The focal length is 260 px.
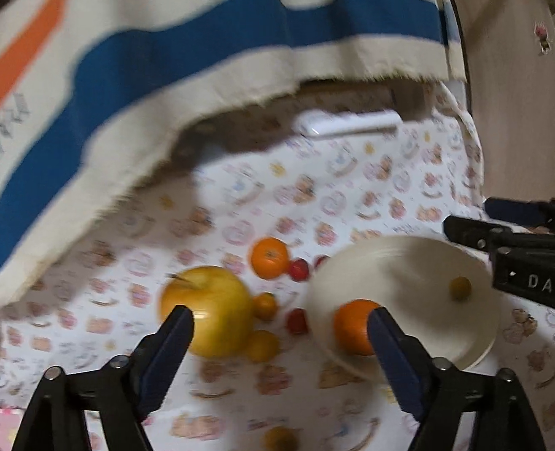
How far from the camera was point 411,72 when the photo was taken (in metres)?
0.240

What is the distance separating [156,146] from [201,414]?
0.710 feet

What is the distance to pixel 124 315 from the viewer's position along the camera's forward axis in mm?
282

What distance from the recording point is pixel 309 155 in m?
0.305

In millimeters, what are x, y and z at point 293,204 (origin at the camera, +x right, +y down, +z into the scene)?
(20, -26, 325)

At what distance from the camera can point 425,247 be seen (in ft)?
0.889

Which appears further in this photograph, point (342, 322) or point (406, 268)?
point (406, 268)

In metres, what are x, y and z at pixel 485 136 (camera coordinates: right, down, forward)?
(0.381, -0.170, 0.342)

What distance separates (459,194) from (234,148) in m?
0.417

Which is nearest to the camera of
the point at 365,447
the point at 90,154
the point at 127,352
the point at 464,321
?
the point at 365,447

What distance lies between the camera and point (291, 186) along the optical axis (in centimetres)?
31.5

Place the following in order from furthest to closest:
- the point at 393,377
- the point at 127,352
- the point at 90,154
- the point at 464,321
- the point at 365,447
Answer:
the point at 127,352
the point at 464,321
the point at 90,154
the point at 365,447
the point at 393,377

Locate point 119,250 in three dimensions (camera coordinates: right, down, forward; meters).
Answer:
(-0.191, 0.028, 0.270)

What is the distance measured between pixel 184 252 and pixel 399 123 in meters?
0.333

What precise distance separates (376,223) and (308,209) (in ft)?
0.374

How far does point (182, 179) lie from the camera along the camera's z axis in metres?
0.271

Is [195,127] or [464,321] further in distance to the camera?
[195,127]

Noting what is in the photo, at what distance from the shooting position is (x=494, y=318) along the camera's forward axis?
16.0 centimetres

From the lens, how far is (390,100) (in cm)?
38.7

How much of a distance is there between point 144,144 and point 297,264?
20.5 centimetres

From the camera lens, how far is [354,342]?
17.6cm

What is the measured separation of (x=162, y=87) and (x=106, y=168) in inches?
3.51

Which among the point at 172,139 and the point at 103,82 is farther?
the point at 172,139
